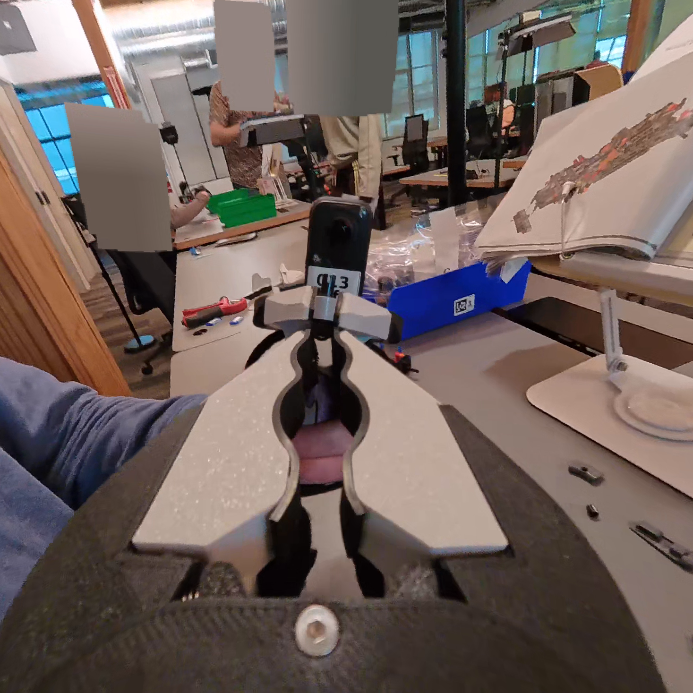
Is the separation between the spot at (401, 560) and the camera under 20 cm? yes
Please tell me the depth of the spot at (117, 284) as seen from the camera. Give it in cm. 426.8 cm
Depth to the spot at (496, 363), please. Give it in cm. 56.6 cm
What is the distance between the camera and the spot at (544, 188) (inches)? 18.7 in
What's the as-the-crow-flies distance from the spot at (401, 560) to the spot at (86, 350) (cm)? 77.5 cm
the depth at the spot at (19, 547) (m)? 0.232 m
